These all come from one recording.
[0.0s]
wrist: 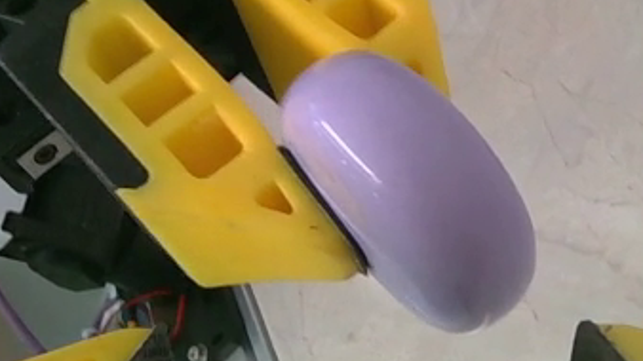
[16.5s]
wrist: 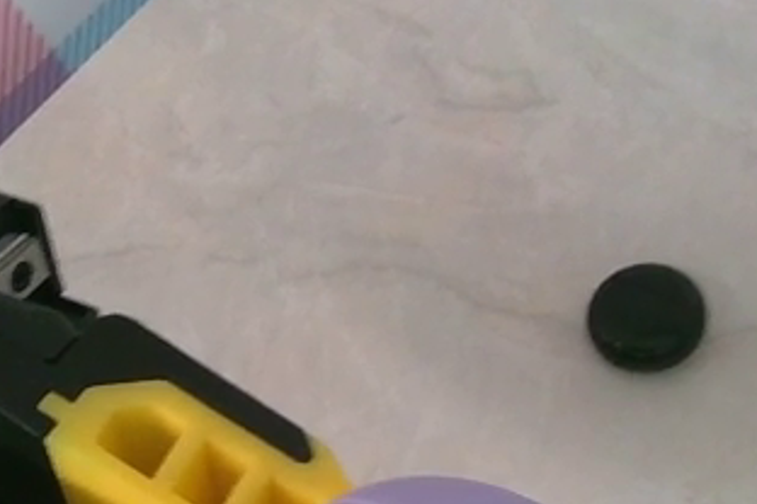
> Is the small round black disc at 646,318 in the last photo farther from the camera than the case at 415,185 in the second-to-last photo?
yep
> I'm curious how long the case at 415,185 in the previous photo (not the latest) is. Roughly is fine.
5cm
